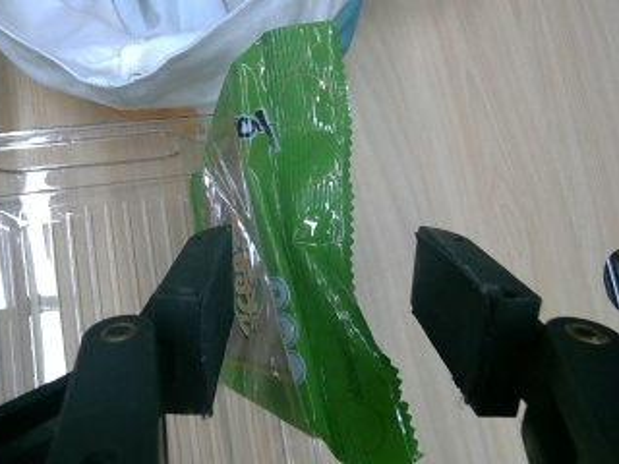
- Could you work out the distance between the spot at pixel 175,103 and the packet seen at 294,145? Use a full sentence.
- The Euclidean distance from the spot at pixel 175,103 to the packet seen at 294,145 measures 93 mm.
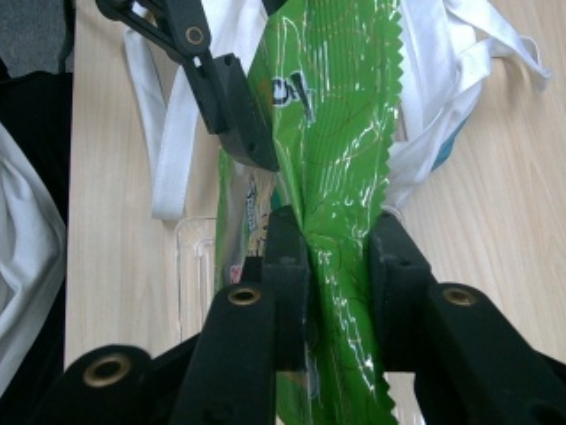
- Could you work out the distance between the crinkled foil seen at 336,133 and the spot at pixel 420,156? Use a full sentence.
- The Euclidean distance from the crinkled foil seen at 336,133 to the spot at pixel 420,156 measures 198 mm.
